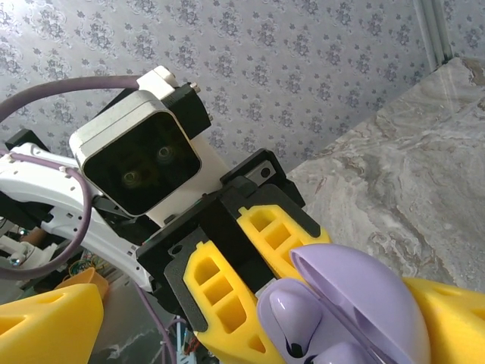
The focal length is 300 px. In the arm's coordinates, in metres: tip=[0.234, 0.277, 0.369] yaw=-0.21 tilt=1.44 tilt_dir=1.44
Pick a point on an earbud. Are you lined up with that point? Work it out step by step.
Earbud: at (292, 321)
Going straight down, the gripper lands at: (257, 305)
Offset right in the picture ≈ 0.010 m
Offset up in the picture ≈ -0.008 m
Picture right, in the arm's axes = (cos(yaw), sin(yaw)) = (cos(-0.21), sin(-0.21)) = (0.978, -0.208)
Picture up, in the arm's axes = (-sin(yaw), cos(yaw)) = (0.208, 0.978)
Move = offset right · picture right + offset up · picture up = 0.010 · (0.978, -0.208) + (-0.008) · (0.208, 0.978) = (0.008, -0.010) m
Target = tip + move = (0.234, 0.277) + (0.008, -0.010) = (0.242, 0.267) m
Length of the move = √(0.008² + (-0.010)²) = 0.013 m
Lined up (within 0.02 m)? 0.013 < 0.02, so yes
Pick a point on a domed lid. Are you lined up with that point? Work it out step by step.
Domed lid: at (364, 299)
Going straight down, the gripper lands at: (257, 305)
Offset right in the picture ≈ 0.033 m
Offset up in the picture ≈ -0.011 m (as if seen from straight overhead; perspective puts the point's pixel above the landing spot)
Picture right, in the arm's axes = (cos(yaw), sin(yaw)) = (cos(-0.21), sin(-0.21)) = (0.978, -0.208)
Picture up, in the arm's axes = (-sin(yaw), cos(yaw)) = (0.208, 0.978)
Move = offset right · picture right + offset up · picture up = 0.033 · (0.978, -0.208) + (-0.011) · (0.208, 0.978) = (0.030, -0.018) m
Target = tip + move = (0.234, 0.277) + (0.030, -0.018) = (0.264, 0.259) m
Length of the move = √(0.030² + (-0.018)²) = 0.035 m
Lined up (within 0.02 m)? 0.035 ≥ 0.02, so no
